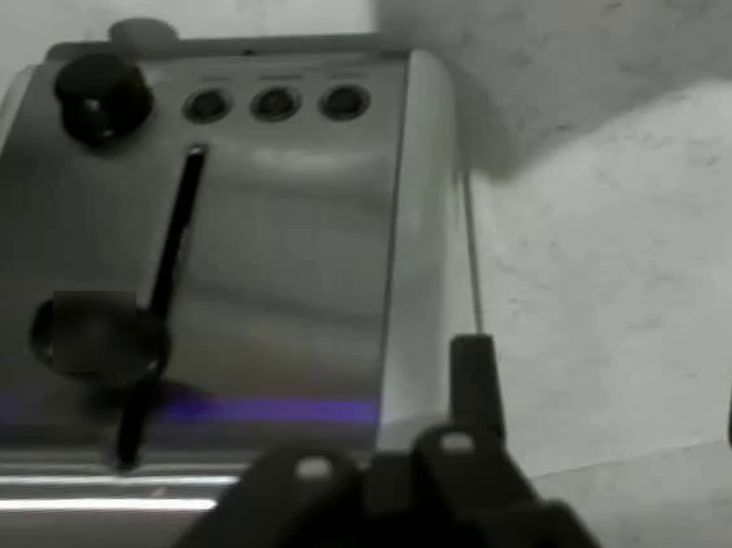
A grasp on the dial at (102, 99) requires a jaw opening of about 3cm.
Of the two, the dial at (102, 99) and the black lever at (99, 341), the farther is the dial.
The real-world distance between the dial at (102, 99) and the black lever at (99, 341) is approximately 10cm.
